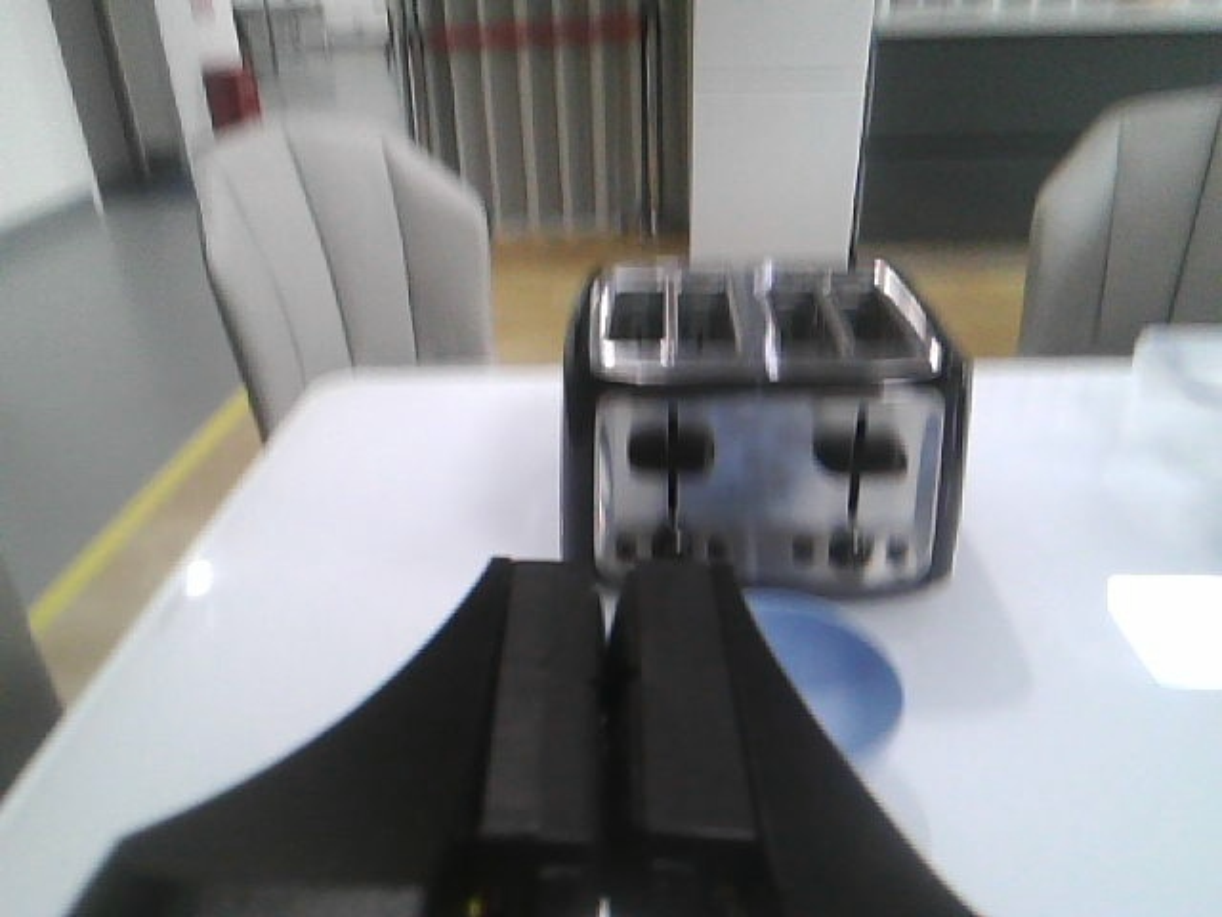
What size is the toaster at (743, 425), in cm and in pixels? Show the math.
Physical size ≈ 24.7 cm
Endpoints: (563, 423), (966, 429)
Apparent size = √((966 - 563)² + (429 - 423)²) = 403 px
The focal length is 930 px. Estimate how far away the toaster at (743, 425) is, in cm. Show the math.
Depth = focal length × physical size / apparent size = 930 × 24.7 / 403 = 57.0 cm
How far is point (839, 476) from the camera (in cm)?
56.7
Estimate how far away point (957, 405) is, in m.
0.565
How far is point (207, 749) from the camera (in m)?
0.543
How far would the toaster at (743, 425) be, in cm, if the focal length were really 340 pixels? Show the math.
Depth = focal length × physical size / apparent size = 340 × 24.7 / 403 = 20.8 cm
